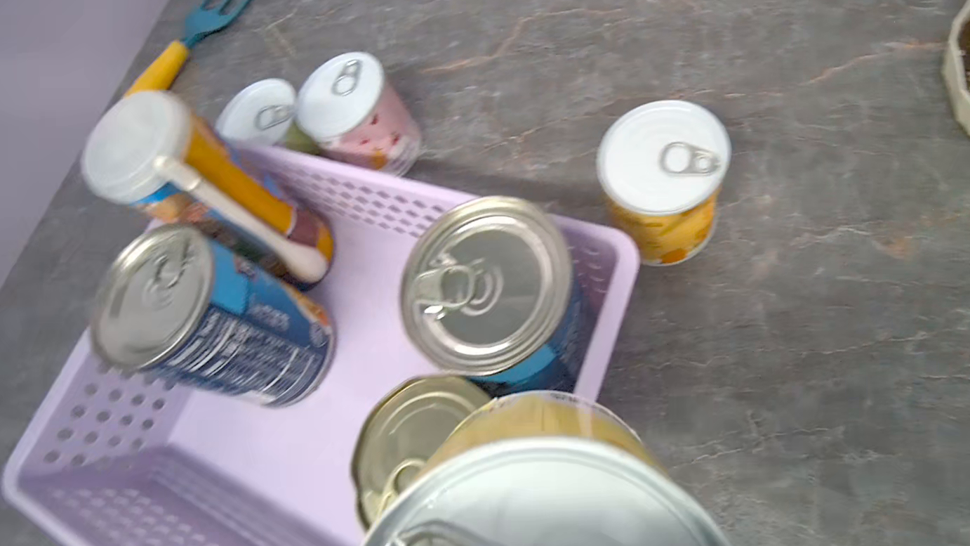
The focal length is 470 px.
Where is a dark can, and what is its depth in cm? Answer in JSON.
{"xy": [198, 318], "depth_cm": 25.2}
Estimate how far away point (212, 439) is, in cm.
35.9
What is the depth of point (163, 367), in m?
0.256
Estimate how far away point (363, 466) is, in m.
0.213
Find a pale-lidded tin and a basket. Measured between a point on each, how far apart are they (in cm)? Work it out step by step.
Pale-lidded tin: pixel (498, 318), depth: about 21.3 cm
Basket: pixel (189, 488), depth: about 35.1 cm
Gap in the image plane: about 26.6 cm
Depth gap = 35.1 - 21.3 = 13.8 cm
Straight-line distance = sqrt(gap in the image plane^2 + depth gap^2) = sqrt(26.6^2 + 13.8^2) = 30.0 cm
